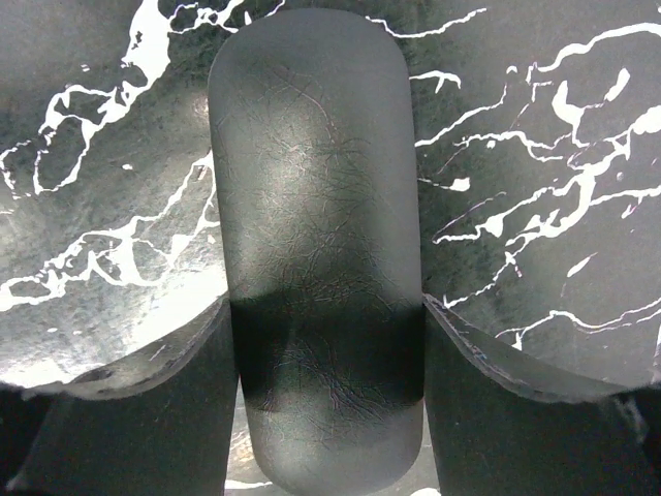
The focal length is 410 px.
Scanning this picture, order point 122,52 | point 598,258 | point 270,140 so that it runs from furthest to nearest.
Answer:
1. point 598,258
2. point 122,52
3. point 270,140

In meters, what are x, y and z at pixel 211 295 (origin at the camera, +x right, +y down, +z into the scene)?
(-0.048, 0.016, 0.156)

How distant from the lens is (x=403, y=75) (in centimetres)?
12.8

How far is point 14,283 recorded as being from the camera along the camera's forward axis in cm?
15.2

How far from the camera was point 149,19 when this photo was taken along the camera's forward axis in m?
0.137

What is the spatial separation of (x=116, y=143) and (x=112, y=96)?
0.052 feet

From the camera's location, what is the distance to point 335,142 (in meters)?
0.118

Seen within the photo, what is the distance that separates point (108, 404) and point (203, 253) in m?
0.099

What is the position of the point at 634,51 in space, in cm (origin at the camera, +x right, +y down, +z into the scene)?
(11.0, -7.4, 14.6)

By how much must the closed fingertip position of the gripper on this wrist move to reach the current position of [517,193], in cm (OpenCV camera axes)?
(7.2, -4.2, 0.5)

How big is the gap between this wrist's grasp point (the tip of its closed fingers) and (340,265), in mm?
32

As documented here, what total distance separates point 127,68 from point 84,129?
1.05 inches

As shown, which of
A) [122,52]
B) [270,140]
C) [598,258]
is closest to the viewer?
[270,140]

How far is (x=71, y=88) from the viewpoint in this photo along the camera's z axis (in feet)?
0.459

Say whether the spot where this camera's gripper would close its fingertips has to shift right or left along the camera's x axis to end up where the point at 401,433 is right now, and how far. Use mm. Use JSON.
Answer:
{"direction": "right", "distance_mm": 24}

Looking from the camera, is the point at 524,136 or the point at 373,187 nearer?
the point at 373,187

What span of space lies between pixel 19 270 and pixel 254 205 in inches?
4.01

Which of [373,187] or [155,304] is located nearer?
[373,187]

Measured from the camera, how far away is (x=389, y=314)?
4.95 inches

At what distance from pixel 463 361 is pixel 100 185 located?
0.136 metres

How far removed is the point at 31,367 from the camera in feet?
0.520

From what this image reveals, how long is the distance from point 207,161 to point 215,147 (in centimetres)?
2.3

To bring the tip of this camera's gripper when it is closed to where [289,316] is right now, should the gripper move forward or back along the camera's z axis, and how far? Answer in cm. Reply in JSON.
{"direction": "back", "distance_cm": 2.4}

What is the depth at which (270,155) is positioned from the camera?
11.9 centimetres

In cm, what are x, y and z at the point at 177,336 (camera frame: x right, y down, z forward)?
(-4.0, 2.1, 10.3)

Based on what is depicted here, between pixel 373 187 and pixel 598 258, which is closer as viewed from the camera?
pixel 373 187

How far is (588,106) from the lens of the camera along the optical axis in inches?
5.88
